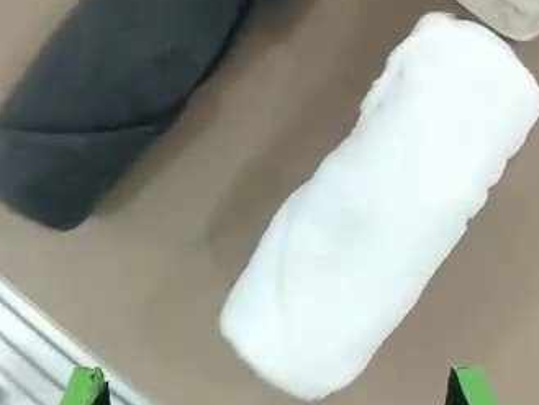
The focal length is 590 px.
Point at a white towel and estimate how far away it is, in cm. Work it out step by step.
Location: (359, 240)
Endpoints: (261, 374), (501, 42)
Apparent size = sqrt((501 - 261)**2 + (374 - 42)**2) = 410 px
Physical size ~ 20.4 cm
Distance = focal length * physical size / apparent size = 590 * 20.4 / 410 = 29.4 cm
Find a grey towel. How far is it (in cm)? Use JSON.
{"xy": [112, 81], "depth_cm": 27.7}
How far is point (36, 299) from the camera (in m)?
0.359
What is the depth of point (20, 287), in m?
0.358
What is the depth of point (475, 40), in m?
0.268
